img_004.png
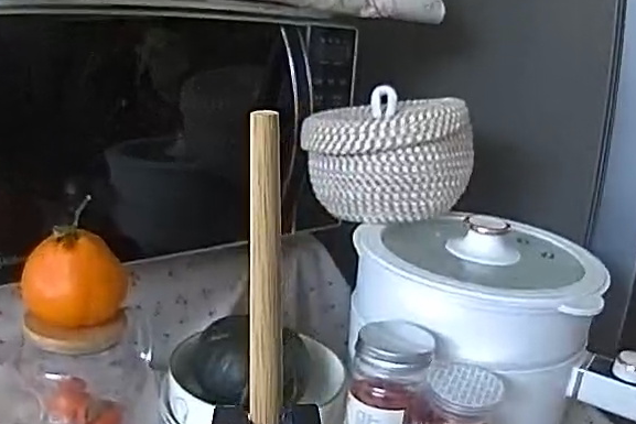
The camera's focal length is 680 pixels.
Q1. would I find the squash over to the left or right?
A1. Left

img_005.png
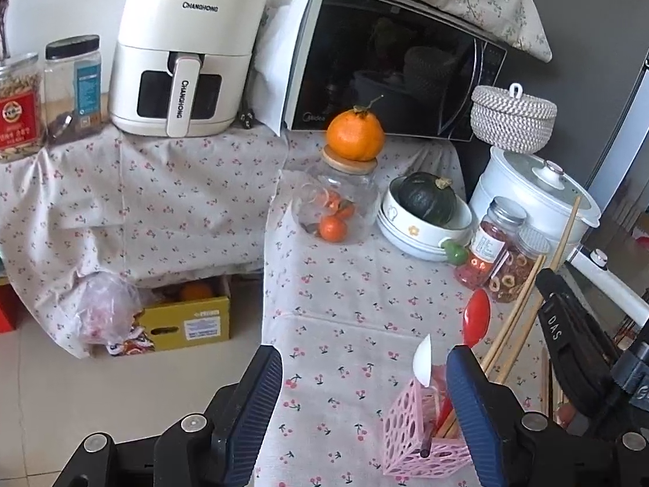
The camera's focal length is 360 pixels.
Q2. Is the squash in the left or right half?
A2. Right

